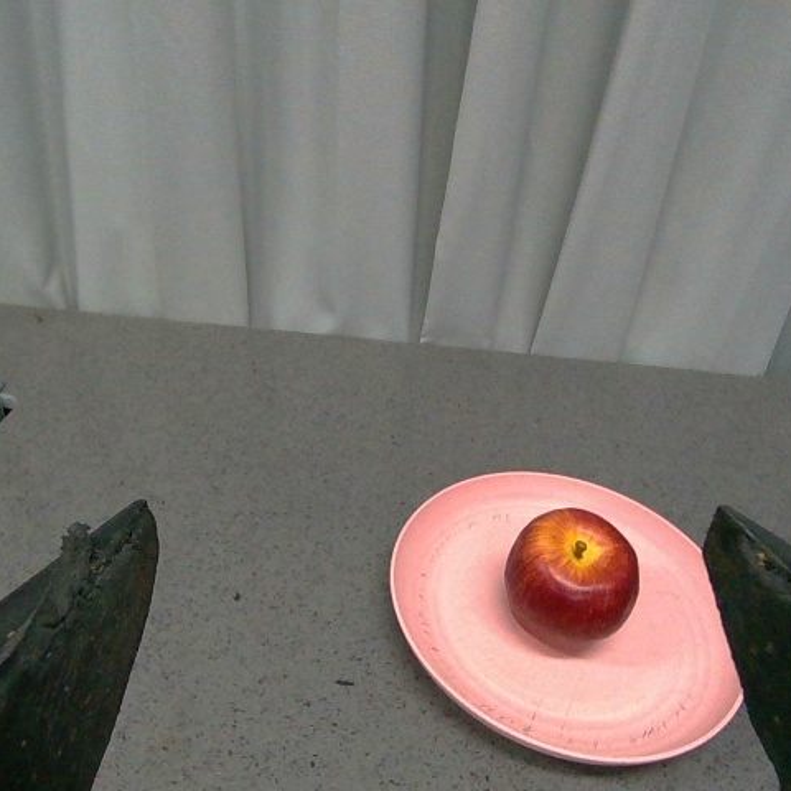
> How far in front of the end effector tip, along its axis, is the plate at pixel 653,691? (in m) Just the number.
0.175
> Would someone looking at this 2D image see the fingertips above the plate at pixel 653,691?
yes
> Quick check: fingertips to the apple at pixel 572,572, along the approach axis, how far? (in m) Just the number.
0.202
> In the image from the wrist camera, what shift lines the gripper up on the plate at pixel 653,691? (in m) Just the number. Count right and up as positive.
(+0.164, -0.278)
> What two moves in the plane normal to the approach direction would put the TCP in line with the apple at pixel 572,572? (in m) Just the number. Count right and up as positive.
(+0.111, -0.208)
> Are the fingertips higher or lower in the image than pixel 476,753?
higher
